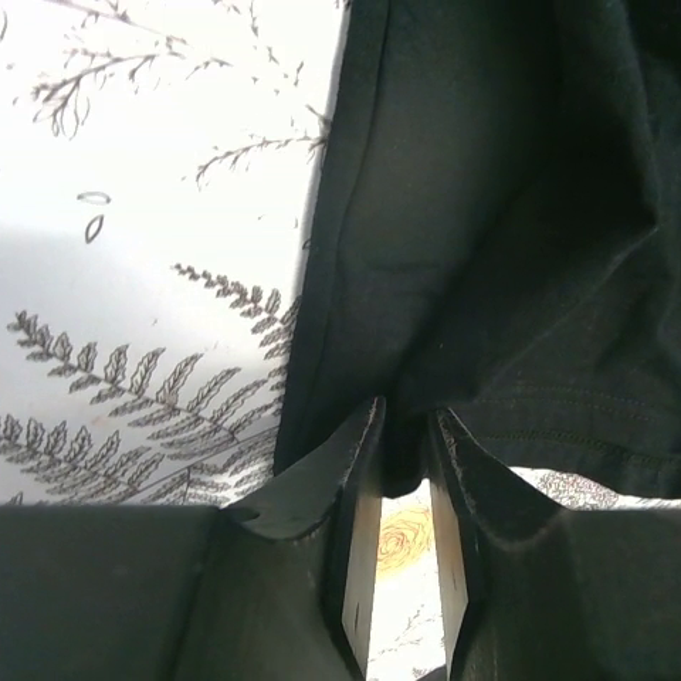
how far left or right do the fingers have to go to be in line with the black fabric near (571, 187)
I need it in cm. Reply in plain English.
The horizontal offset in the image from the tool tip to the black fabric near (571, 187) is 4.0 cm to the right.

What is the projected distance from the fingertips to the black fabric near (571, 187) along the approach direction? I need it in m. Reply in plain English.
Depth-wise, along the approach, the black fabric near (571, 187) lies in front of the fingers by 0.033 m.

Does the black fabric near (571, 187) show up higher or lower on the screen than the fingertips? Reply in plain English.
In the picture, the black fabric near (571, 187) appears higher than the fingertips.

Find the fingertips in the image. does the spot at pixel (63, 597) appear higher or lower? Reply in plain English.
The spot at pixel (63, 597) is lower in the image.

